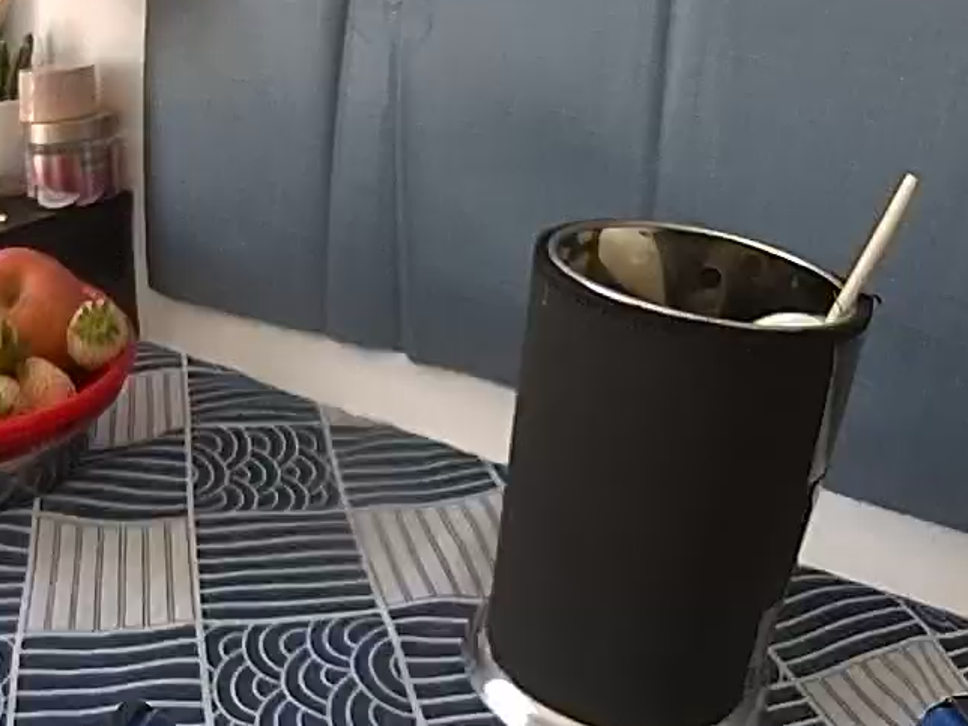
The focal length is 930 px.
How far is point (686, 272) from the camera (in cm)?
32.5
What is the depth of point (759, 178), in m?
0.422
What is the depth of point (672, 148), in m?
0.436
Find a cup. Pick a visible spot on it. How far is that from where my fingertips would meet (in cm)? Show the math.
Where the fingertips would meet: pixel (541, 706), depth: about 12.9 cm
Cup: pixel (674, 432), depth: about 25.2 cm
Ahead = object depth - fingertip depth = 25.2 - 12.9 = 12.3 cm
Right of the fingertips: about 3.7 cm
Down from the fingertips: about -4.2 cm
Total distance = sqrt(ahead^2 + right^2 + down^2) = sqrt(12.3^2 + 3.7^2 + (-4.2)^2) = 13.5 cm
